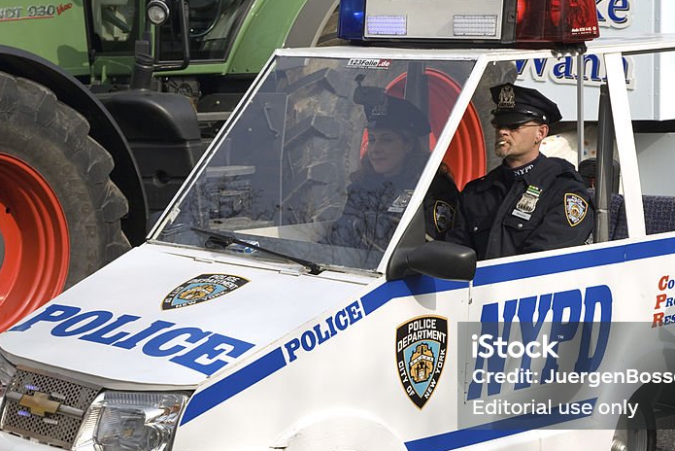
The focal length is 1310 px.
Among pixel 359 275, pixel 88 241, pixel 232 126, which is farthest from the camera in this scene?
pixel 88 241

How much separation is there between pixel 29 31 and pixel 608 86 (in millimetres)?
4156

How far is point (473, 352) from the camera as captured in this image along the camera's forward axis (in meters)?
4.42

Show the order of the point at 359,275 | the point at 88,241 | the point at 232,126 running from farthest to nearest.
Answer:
the point at 88,241 > the point at 232,126 > the point at 359,275

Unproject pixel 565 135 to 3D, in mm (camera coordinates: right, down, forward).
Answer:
(1145, -451, 6548)

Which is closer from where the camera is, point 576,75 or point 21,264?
point 576,75

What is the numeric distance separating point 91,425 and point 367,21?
2.10 meters

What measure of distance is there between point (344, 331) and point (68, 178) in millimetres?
3070

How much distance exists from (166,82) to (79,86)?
1381 mm

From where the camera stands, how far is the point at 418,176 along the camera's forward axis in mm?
4460

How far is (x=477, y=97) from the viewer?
529 cm

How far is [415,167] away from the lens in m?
4.50

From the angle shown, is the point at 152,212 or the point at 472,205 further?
the point at 152,212

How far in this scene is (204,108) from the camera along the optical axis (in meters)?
8.30

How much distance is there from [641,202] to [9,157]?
325 centimetres

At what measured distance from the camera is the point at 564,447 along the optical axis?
4.70 metres

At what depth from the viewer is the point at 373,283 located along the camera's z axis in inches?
165

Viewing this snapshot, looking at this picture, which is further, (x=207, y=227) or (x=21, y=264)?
(x=21, y=264)

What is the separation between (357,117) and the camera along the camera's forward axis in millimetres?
4791

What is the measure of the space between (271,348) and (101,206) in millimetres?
3114

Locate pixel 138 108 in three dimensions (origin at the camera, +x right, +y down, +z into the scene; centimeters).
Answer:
(-111, -65, 732)

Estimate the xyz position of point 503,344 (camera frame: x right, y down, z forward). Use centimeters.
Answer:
(57, 41, 450)

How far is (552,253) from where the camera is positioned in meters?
4.62
